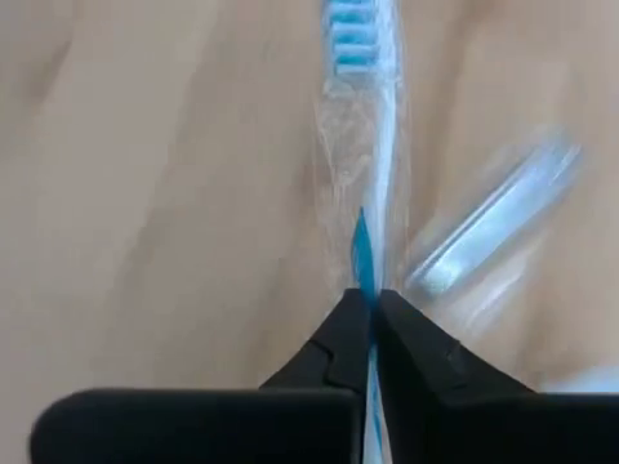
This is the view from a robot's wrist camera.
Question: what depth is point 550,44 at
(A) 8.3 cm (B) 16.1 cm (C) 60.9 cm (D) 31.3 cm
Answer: B

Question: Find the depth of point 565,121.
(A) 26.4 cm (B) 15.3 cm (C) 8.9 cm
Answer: B

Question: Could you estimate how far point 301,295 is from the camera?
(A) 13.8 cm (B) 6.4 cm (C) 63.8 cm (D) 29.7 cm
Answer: A

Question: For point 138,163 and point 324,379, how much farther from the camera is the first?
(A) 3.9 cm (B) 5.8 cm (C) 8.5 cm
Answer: C

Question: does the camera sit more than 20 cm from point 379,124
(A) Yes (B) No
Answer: B

